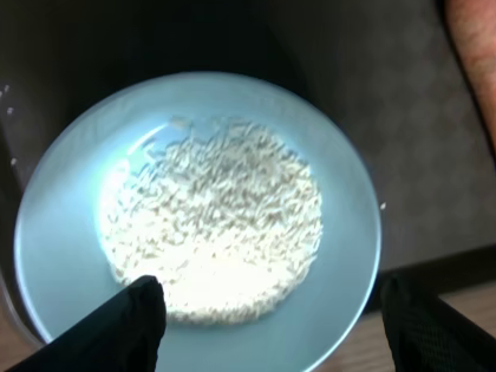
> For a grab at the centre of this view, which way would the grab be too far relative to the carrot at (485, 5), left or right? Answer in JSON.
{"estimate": "left"}
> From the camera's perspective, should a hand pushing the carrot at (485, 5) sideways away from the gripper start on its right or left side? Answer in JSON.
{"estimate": "left"}
